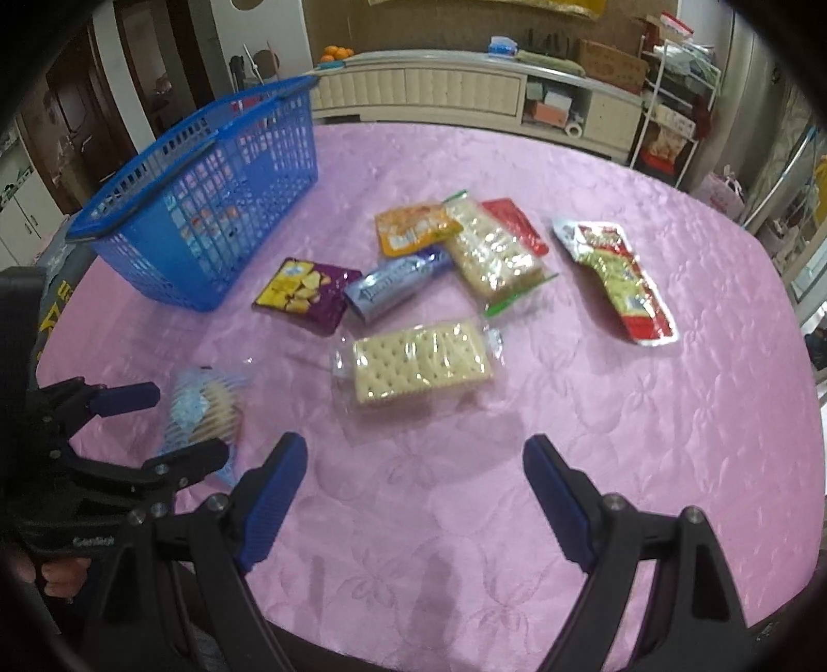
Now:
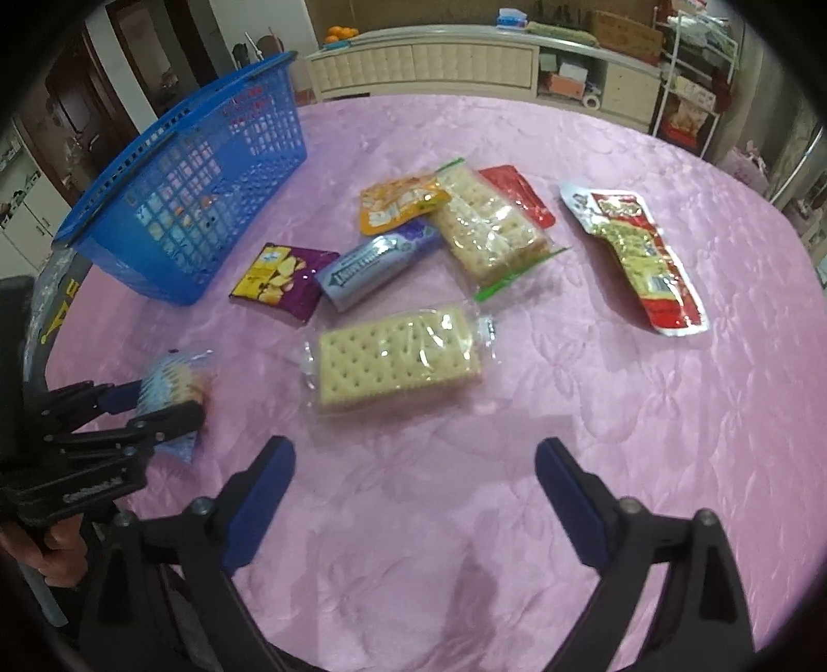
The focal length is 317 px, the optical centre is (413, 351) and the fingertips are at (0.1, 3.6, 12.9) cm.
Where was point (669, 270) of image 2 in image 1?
[644, 291]
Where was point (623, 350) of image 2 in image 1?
[606, 358]
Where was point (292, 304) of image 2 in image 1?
[320, 314]
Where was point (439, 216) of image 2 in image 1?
[452, 243]
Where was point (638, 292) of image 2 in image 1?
[618, 310]
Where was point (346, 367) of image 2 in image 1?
[379, 370]
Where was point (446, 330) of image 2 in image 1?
[463, 340]
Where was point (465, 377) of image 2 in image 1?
[480, 379]
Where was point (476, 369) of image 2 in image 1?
[489, 373]
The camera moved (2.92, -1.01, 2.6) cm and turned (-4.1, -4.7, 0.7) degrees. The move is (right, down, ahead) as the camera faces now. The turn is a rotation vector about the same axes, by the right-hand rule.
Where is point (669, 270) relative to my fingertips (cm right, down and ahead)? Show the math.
Same point in image 1: (644, 291)
Lens distortion: too large to triangulate
Depth by eye ≈ 16.9 cm
Right of the camera ≈ 18.6 cm
Down from the camera ≈ -5.9 cm
From the fingertips = (right, down, depth) - fingertips = (18.6, -5.9, 16.9) - (0.1, 3.6, 12.9) = (18.5, -9.5, 4.0) cm
Would closing now pinch that exact spot? no
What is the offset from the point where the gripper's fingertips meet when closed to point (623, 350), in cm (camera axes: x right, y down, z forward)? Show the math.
Same point in image 1: (606, 358)
Lens distortion: significant, but it mostly cancels in the depth
With the camera's turn undone = (606, 358) rotated by (4.1, 4.7, -0.7) degrees = (644, 332)
Parallax in x = 644 - 623 = 21 px
Pixels from centre = 644 - 413 = 231 px
Depth = (focal length · move right - pixels from centre · move ahead) / parallax = (317 · 2.92 - 231 · 2.6) / 21 = (925.64 - 600.6) / 21 = 325.04 / 21 = 15.5 cm
Right of the camera ≈ 12.1 cm
Down from the camera ≈ -0.1 cm
From the fingertips = (right, down, depth) - fingertips = (12.1, -0.1, 15.5) - (0.1, 3.6, 12.9) = (12.0, -3.7, 2.6) cm
Would closing now pinch that exact spot? no
